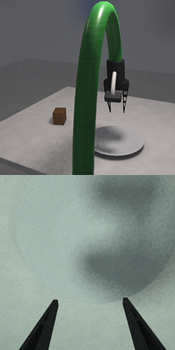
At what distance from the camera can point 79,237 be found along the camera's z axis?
22.7 centimetres

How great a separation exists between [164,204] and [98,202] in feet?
0.288

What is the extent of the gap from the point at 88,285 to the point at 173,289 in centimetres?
16.6

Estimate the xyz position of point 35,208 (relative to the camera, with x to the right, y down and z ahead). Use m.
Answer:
(-0.070, -0.073, 0.199)

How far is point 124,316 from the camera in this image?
12.14 inches

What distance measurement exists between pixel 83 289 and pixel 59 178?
17.6 cm

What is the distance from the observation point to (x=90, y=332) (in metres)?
0.336

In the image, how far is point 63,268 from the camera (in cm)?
25.1

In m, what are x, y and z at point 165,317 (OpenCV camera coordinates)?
(0.172, 0.122, 0.306)

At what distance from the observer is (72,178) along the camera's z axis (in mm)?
183

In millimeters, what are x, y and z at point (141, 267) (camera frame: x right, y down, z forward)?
(92, 9, 238)

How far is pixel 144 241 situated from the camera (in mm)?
222

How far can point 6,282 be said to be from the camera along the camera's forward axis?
0.278m

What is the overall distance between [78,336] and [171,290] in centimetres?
23.3

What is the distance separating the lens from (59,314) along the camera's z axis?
0.312 metres

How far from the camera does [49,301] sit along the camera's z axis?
297 millimetres
